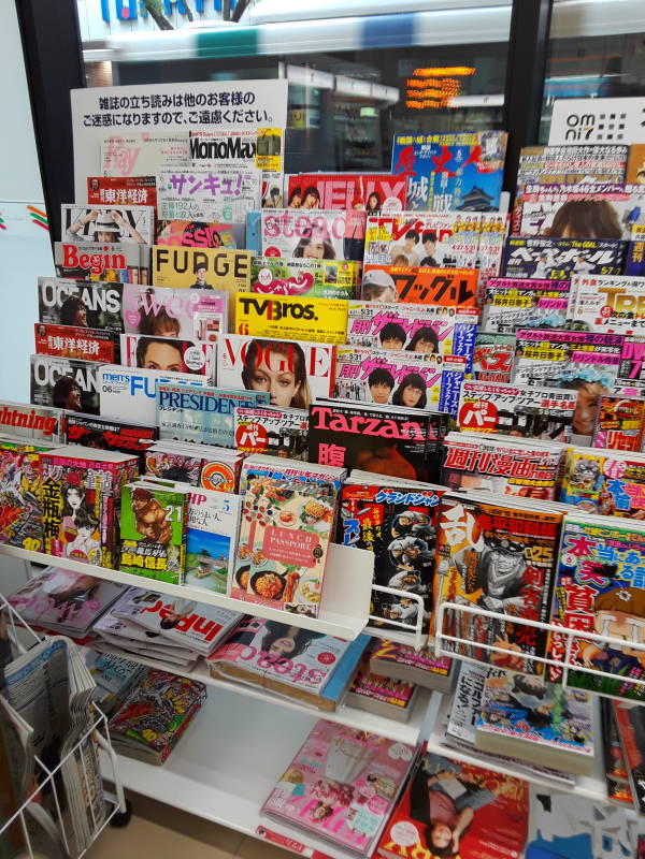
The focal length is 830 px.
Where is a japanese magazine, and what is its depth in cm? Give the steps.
Pixel: (496, 573)
Endpoints: (491, 496), (500, 666)
Size in the image = √((500 - 491)² + (666 - 496)²) = 170 px
Real size ≈ 25.7 cm
Depth = focal length × real size / size in the image = 830 × 25.7 / 170 = 125.5 cm
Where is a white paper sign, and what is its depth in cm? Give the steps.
Pixel: (168, 113)
Endpoints: (73, 130), (286, 91)
Size in the image = √((286 - 73)² + (130 - 91)²) = 217 px
Real size ≈ 43.8 cm
Depth = focal length × real size / size in the image = 830 × 43.8 / 217 = 167.5 cm
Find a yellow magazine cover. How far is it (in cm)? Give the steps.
Pixel: (291, 318)
Endpoints: (235, 312), (346, 322)
Size in the image = √((346 - 235)² + (322 - 312)²) = 111 px
Real size ≈ 19.4 cm
Depth = focal length × real size / size in the image = 830 × 19.4 / 111 = 145.1 cm
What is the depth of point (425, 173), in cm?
151.3
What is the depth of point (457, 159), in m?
1.49
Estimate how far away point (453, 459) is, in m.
1.29
